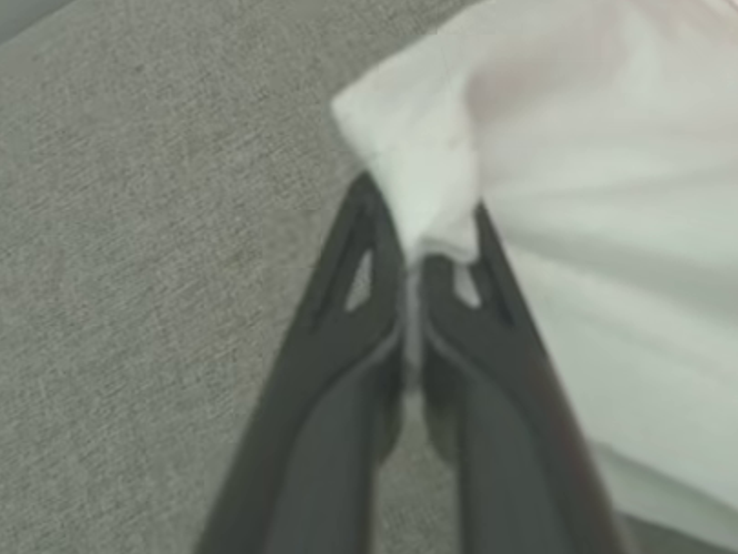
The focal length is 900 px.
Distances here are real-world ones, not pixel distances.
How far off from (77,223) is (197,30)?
60 mm

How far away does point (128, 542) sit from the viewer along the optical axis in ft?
0.627

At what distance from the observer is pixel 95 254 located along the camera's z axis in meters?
0.217

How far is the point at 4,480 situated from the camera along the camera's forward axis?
0.206 m

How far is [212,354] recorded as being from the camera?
0.197 metres

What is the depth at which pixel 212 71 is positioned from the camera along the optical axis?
22.5 cm

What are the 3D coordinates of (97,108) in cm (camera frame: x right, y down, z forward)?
(-7.3, -4.6, 23.5)

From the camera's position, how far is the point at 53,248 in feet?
0.727

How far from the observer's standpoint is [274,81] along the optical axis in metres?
0.217

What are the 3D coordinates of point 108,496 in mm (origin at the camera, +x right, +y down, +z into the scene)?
(-55, 46, 196)

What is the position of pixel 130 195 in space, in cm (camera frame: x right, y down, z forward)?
(-5.9, -2.0, 21.9)

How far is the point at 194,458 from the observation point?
0.192 metres

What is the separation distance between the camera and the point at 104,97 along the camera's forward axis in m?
0.236
